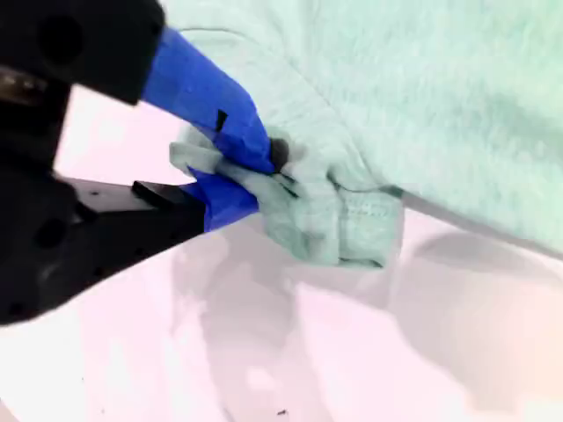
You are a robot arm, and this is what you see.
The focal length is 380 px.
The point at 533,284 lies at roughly 3.6 inches from the camera.
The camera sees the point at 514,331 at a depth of 3.7 inches.
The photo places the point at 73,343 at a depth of 8.2 inches.
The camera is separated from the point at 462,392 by 4.1 inches.
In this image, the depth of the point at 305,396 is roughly 5.3 inches.
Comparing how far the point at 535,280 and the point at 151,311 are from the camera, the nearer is the point at 535,280.
